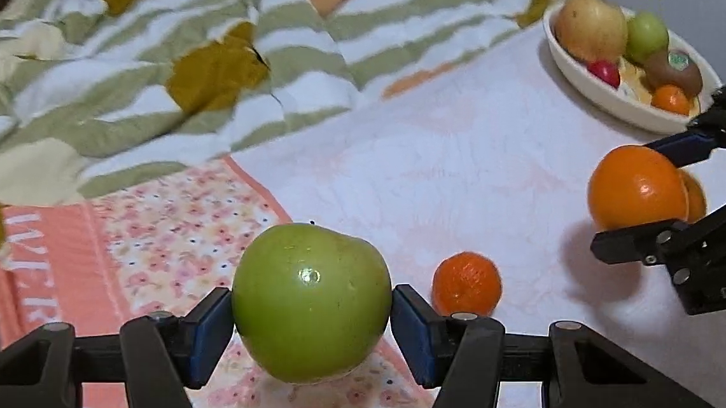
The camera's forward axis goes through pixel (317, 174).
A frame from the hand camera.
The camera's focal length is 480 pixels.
What is the position of the green apple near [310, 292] expressed in the camera frame? Axes: x right, y down, z forward. Answer in m.
=> (-0.001, 0.028, 0.129)
